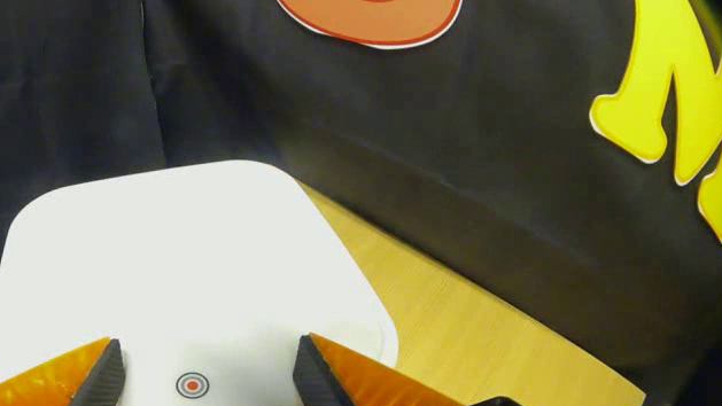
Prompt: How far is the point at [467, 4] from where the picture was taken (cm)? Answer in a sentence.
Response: Seen from the camera, the point at [467, 4] lies at a depth of 33.3 centimeters.

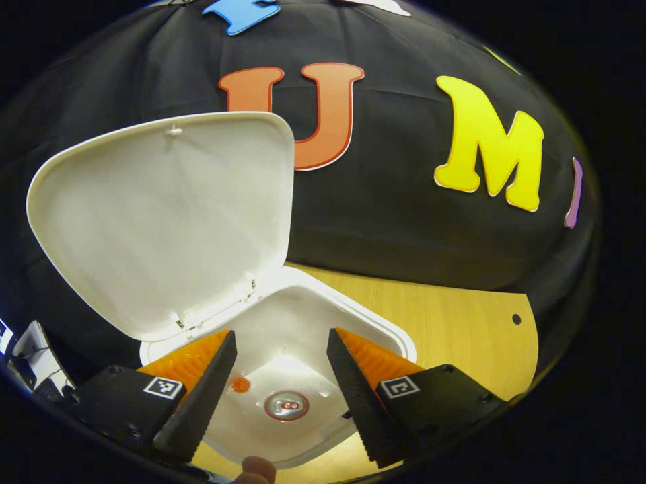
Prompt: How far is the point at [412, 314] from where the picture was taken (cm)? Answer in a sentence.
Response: Seen from the camera, the point at [412, 314] lies at a depth of 48.0 centimeters.

